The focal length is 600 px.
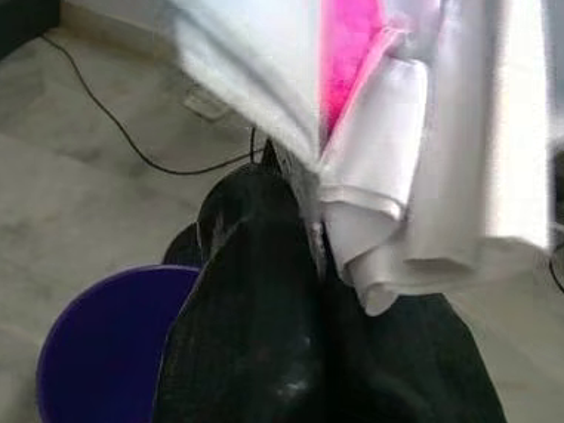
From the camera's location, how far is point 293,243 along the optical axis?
2.64 inches

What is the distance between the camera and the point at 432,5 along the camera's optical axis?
66 millimetres

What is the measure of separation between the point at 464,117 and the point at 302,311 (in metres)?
0.026

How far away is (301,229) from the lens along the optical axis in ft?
0.227

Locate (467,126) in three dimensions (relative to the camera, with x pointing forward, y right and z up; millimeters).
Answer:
(62, 19, 9)

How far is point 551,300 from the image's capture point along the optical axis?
1159 millimetres

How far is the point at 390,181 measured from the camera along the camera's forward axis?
0.061 m

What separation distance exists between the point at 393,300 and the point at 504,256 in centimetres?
1.2

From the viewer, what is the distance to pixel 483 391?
0.064m

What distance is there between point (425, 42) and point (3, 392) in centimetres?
91.6

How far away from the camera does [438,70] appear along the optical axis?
0.065 m

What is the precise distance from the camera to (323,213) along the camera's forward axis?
0.063 metres

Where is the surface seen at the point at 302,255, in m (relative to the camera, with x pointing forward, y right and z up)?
(0.066, 0.002, -0.005)

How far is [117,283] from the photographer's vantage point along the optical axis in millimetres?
655

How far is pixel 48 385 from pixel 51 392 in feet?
0.044

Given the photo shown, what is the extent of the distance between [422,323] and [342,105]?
0.025 metres

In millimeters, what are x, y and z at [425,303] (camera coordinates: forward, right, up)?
(67, 15, -10)
